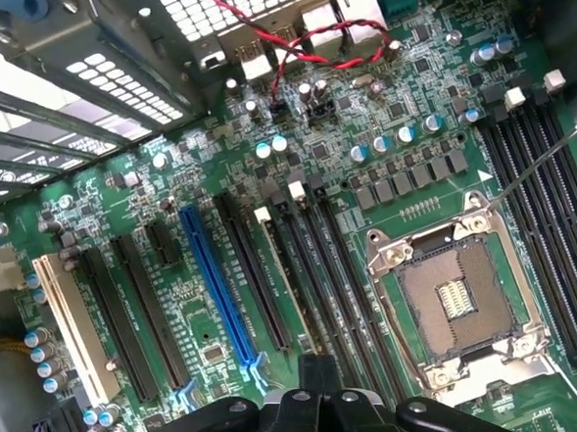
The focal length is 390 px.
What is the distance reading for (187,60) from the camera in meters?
0.186

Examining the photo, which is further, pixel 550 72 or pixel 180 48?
pixel 550 72

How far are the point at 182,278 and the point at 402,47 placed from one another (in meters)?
0.173

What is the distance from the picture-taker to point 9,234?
0.217m

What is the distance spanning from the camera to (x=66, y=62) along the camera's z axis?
0.375 feet

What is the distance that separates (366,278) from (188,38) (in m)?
0.147

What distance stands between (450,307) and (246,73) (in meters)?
0.163

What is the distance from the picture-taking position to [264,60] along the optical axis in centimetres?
19.3

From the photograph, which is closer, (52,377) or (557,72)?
(557,72)

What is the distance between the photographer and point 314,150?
0.208 m

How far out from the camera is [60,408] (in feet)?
0.671

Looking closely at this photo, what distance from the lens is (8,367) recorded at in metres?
0.203

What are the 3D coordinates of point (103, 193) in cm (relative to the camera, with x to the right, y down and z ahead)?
(-10.4, -1.3, 21.5)

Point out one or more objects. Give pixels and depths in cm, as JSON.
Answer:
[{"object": "ram", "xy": [280, 272], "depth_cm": 20.9}]

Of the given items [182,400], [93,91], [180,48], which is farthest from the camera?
[182,400]

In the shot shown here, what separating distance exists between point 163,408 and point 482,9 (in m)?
0.280

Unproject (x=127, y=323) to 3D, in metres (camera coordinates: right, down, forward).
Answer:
(-0.090, 0.060, 0.213)

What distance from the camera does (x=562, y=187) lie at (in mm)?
201
